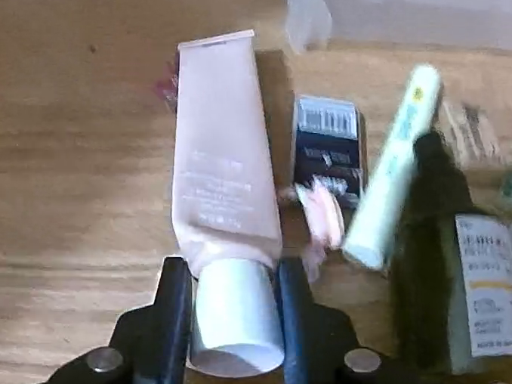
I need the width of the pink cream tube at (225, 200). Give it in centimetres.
~3.0 centimetres
